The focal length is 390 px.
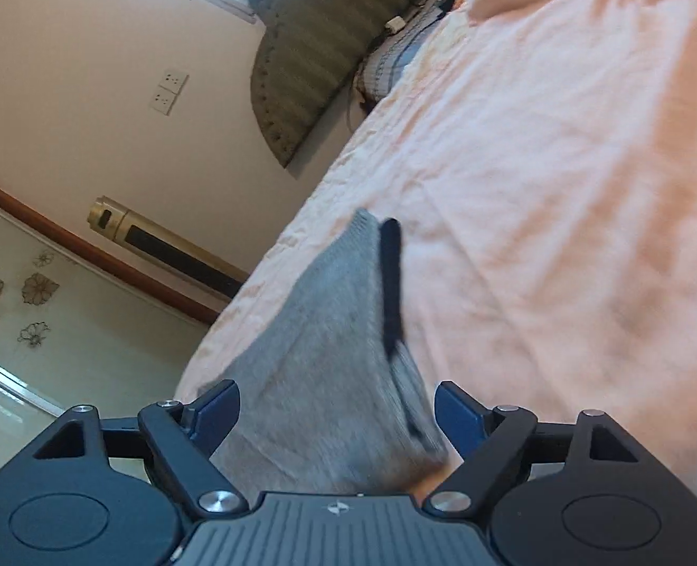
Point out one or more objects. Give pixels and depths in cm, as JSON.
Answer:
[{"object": "dark strip", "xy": [391, 285], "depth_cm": 27.0}]

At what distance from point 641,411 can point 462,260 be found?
135mm

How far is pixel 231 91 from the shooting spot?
48.31 inches

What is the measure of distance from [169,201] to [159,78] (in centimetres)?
48.5

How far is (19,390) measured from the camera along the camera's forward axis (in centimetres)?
82.0

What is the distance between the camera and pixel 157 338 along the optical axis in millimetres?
1441

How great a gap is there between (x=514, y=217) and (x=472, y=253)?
0.031 meters

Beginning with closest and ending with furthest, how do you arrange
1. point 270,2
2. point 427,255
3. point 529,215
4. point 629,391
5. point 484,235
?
point 629,391, point 529,215, point 484,235, point 427,255, point 270,2

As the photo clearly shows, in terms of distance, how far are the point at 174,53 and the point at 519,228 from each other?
142.4 cm

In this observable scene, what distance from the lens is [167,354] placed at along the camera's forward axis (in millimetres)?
1417

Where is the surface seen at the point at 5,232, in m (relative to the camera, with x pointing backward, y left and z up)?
(-1.191, 1.458, 0.231)

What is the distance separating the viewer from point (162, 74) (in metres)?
1.164

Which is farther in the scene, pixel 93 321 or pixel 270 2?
pixel 93 321

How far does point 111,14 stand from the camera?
3.306 ft

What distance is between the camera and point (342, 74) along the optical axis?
1211 mm

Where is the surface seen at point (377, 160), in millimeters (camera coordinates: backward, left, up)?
(-445, -34, 143)

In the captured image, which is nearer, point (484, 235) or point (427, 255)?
point (484, 235)

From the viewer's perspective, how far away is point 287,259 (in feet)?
1.856
